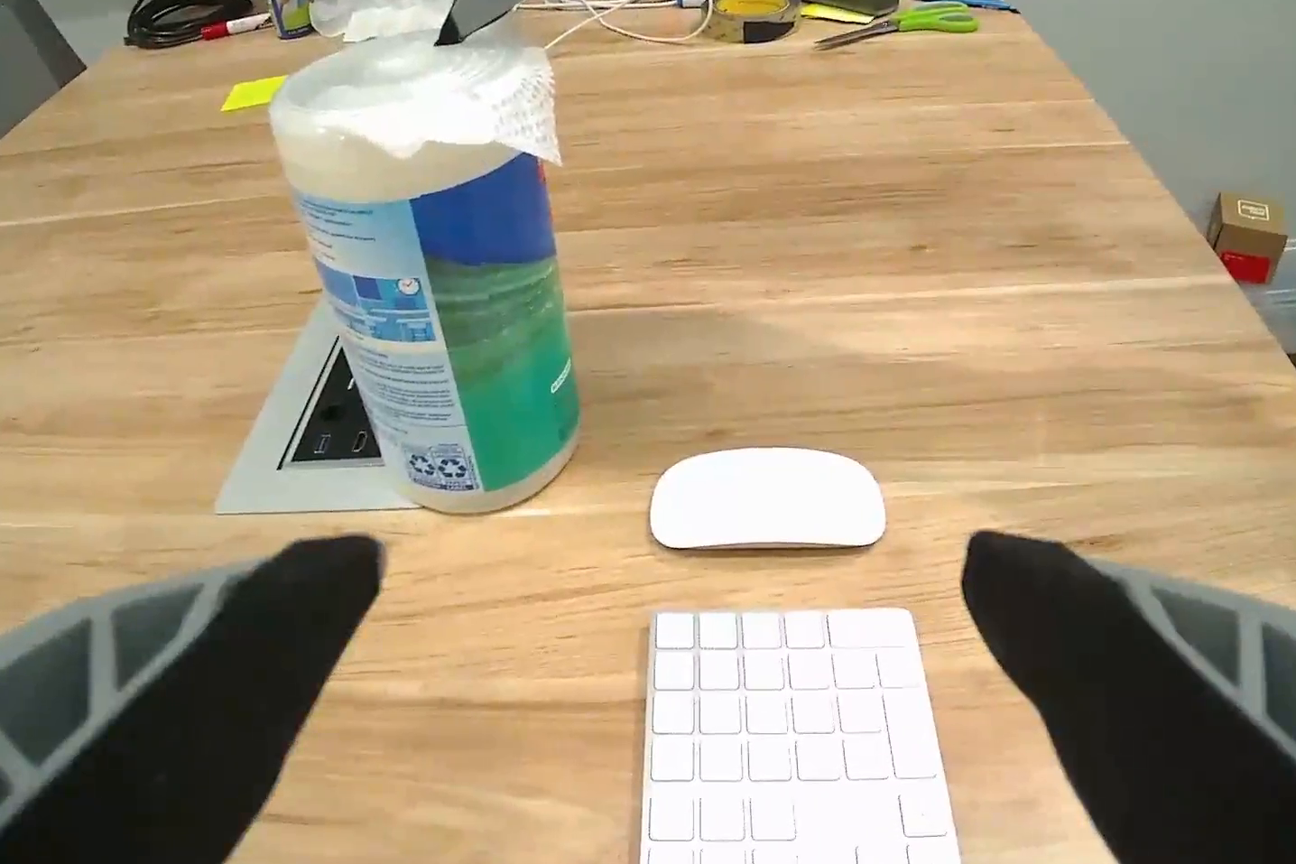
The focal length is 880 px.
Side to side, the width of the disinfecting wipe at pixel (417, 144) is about 10.0 centimeters.
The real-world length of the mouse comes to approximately 11.2 centimeters.
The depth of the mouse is 42.1 centimeters.
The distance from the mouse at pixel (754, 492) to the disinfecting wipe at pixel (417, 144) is 22.6 centimeters.
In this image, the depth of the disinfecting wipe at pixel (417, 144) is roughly 30.7 centimeters.
